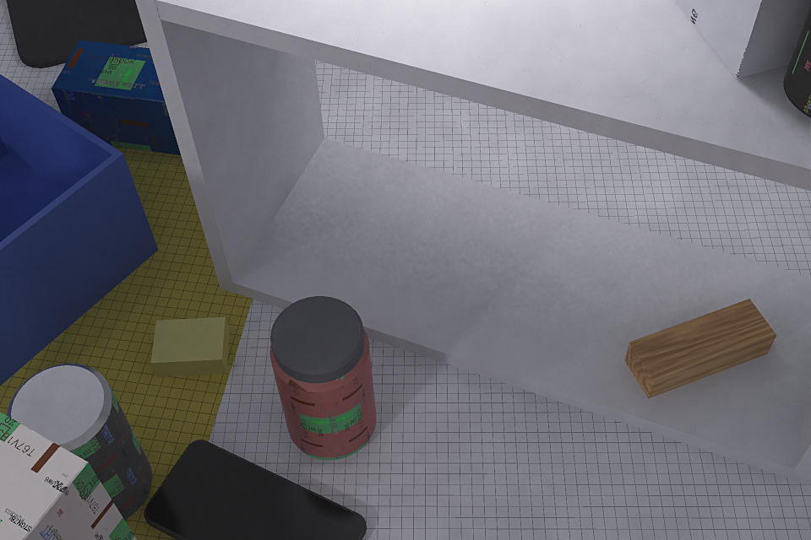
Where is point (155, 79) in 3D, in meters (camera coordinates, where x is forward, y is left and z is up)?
(0.890, 0.222, 0.170)

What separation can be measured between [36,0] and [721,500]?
2.739 ft

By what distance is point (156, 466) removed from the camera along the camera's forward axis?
2.423 ft

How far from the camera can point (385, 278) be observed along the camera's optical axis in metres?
0.818

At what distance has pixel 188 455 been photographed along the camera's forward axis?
73.4cm

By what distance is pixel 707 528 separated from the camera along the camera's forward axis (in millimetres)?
700

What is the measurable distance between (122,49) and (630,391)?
1.787 feet

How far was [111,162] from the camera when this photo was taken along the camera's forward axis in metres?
0.760

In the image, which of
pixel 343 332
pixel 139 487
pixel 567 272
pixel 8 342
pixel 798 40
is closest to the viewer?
pixel 798 40

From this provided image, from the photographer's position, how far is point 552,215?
0.854 meters

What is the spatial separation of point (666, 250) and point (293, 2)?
39.8 centimetres

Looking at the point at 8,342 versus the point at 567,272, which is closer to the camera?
the point at 8,342

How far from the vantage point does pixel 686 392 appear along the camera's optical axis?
0.748m

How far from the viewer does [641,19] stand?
0.570 metres

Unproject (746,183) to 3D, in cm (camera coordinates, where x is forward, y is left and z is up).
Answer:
(89.1, -30.4, 7.7)

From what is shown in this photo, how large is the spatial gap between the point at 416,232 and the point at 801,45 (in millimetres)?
402

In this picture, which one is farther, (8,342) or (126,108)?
(126,108)
